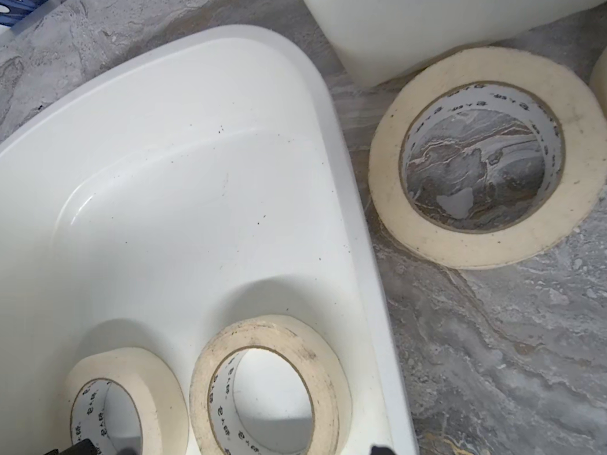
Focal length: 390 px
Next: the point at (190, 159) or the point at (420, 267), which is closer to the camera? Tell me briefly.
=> It looks like the point at (420, 267) is nearer.
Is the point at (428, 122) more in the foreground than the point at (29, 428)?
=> yes
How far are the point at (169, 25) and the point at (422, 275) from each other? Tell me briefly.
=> About 308 mm.
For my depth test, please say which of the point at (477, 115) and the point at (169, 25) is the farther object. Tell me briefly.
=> The point at (169, 25) is the farther one.
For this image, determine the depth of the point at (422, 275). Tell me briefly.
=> Around 270 mm.
